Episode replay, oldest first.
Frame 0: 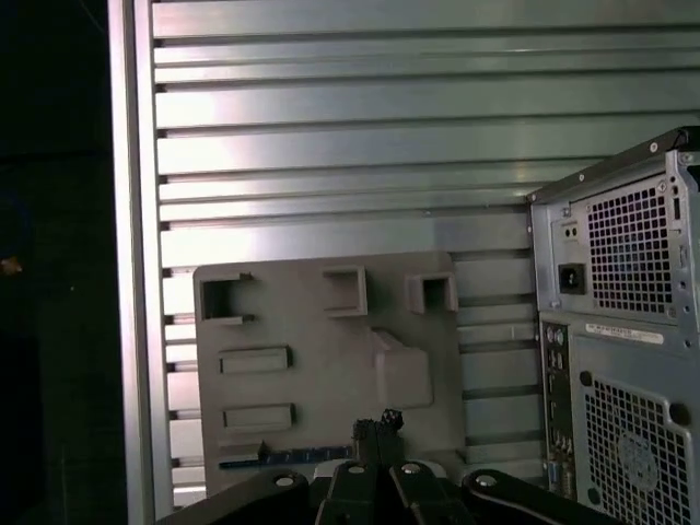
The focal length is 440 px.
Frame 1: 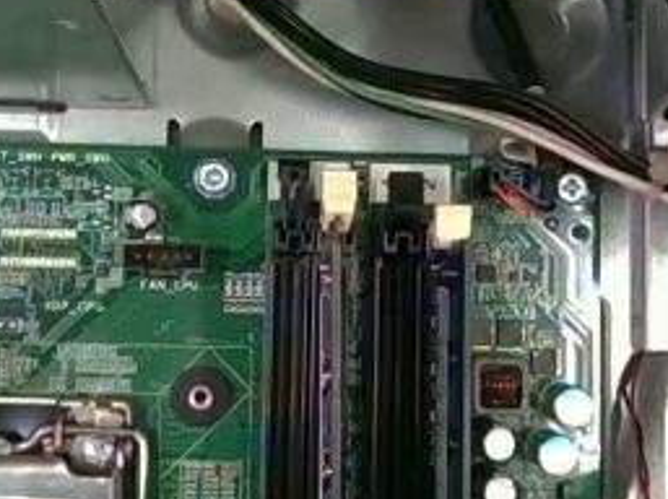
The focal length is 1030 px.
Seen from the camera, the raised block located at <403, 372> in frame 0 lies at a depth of 22 cm.
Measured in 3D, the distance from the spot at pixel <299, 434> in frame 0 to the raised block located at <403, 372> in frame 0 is 17 cm.
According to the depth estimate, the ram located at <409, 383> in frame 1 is 20 cm from the camera.
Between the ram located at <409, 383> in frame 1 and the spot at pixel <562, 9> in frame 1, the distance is 9 cm.
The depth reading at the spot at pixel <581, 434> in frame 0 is 31 cm.
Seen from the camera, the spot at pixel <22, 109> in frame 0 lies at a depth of 116 cm.
